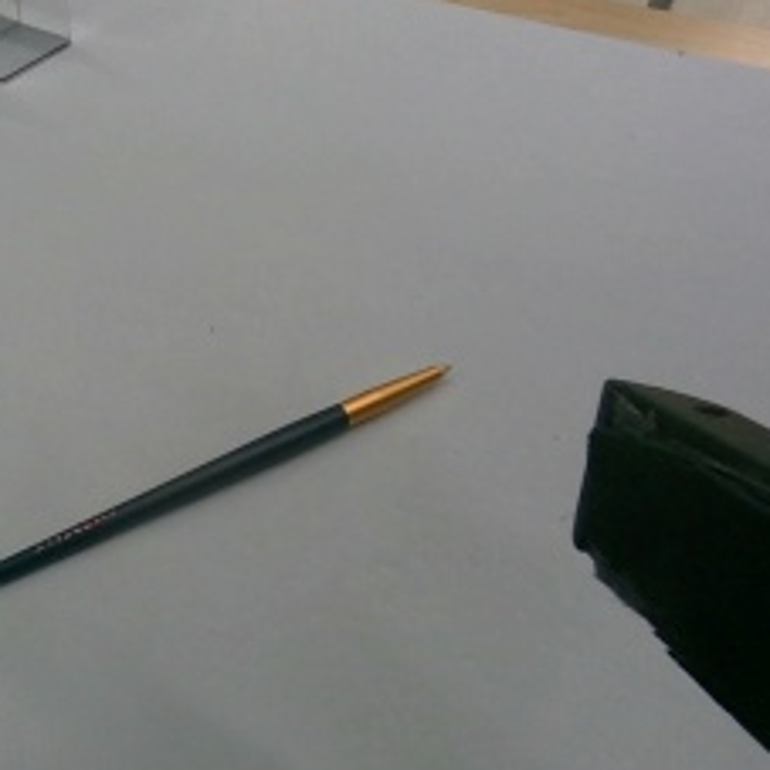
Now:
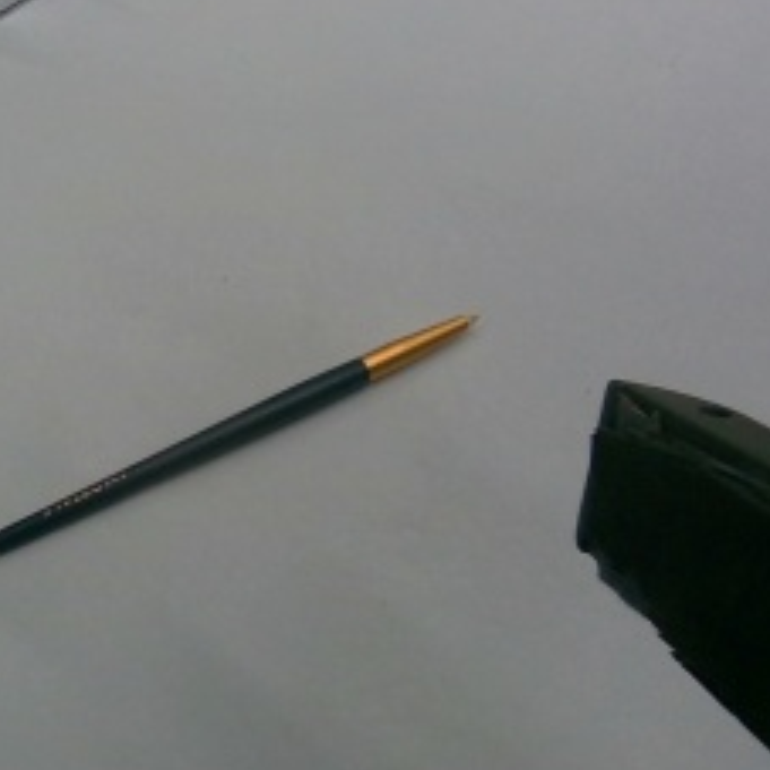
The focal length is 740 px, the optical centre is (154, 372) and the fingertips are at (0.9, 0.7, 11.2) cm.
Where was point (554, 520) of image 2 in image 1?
[526, 558]
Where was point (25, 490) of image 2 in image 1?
[18, 526]
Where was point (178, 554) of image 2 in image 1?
[164, 590]
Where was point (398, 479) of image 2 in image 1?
[376, 520]
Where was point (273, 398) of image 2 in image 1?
[256, 441]
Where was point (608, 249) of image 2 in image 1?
[574, 305]
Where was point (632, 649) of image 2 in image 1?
[602, 681]
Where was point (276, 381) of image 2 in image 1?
[259, 426]
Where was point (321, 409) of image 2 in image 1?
[303, 453]
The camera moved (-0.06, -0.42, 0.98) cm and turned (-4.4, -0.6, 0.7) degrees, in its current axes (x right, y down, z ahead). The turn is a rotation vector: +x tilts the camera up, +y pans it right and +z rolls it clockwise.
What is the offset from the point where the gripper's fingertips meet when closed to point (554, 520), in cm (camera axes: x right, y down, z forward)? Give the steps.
In image 1: (526, 558)
Lens distortion: small
Without the rotation = (526, 558) rotated by (4.4, 0.6, -0.7) degrees = (532, 495)
Shift in y = 495 - 520 = -25 px
Pixels from centre = 495 - 372 = 123 px
Depth = (focal length * move down - pixels from centre * move ahead) / shift = (740 * (-0.42) - 123 * 0.98) / (-25) = (-310.8 - 120.54) / (-25) = -431.34 / (-25) = 17.3 cm
Right of the camera = (x - centre x) * depth / focal length = (554 - 154) * 17.3 / 740 = 9.4 cm
Down from the camera = (y - centre y) * depth / focal length = (520 - 372) * 17.3 / 740 = 3.5 cm
From the fingertips = (right, down, depth) - fingertips = (9.4, 3.5, 17.3) - (0.9, 0.7, 11.2) = (8.5, 2.8, 6.1) cm
Would closing now pinch that exact spot? no
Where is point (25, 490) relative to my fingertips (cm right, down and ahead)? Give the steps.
In image 1: (18, 526)
Lens distortion: small
Without the rotation = (18, 526) rotated by (4.4, 0.6, -0.7) degrees = (29, 469)
Shift in y = 469 - 490 = -21 px
Pixels from centre = 469 - 372 = 97 px
Depth = (focal length * move down - pixels from centre * move ahead) / shift = (740 * (-0.42) - 97 * 0.98) / (-21) = (-310.8 - 95.06) / (-21) = -405.86 / (-21) = 19.3 cm
Right of the camera = (x - centre x) * depth / focal length = (25 - 154) * 19.3 / 740 = -3.4 cm
Down from the camera = (y - centre y) * depth / focal length = (490 - 372) * 19.3 / 740 = 3.1 cm
From the fingertips = (right, down, depth) - fingertips = (-3.4, 3.1, 19.3) - (0.9, 0.7, 11.2) = (-4.3, 2.4, 8.1) cm
Would closing now pinch that exact spot? no
